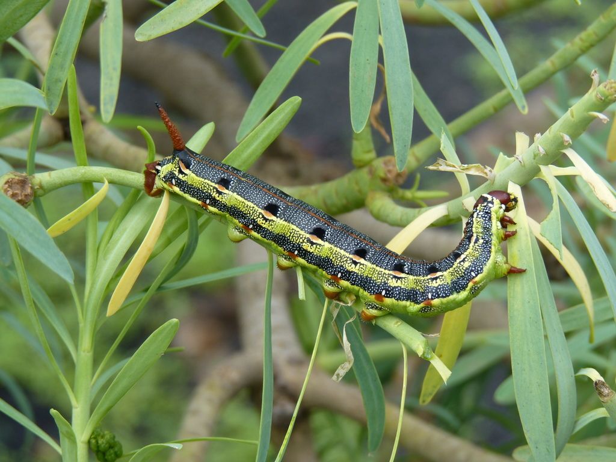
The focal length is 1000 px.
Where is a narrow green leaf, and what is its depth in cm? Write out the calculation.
Position in the image: (557, 354)
Endpoints: (533, 239), (560, 452)
Size in pixels = √((560 - 533)² + (452 - 239)²) = 215 px
Actual size ≈ 3.9 cm
Depth = focal length · actual size / size in pixels = 1000 · 3.9 / 215 = 18.1 cm
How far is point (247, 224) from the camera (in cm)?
20.6
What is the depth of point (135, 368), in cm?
18.6
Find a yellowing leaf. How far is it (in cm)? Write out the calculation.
Position in the image: (139, 258)
Endpoints: (109, 315), (169, 195)
Size in pixels = √((169 - 109)² + (315 - 195)²) = 134 px
Actual size ≈ 2.5 cm
Depth = focal length · actual size / size in pixels = 1000 · 2.5 / 134 = 18.7 cm
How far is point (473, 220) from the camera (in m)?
0.193
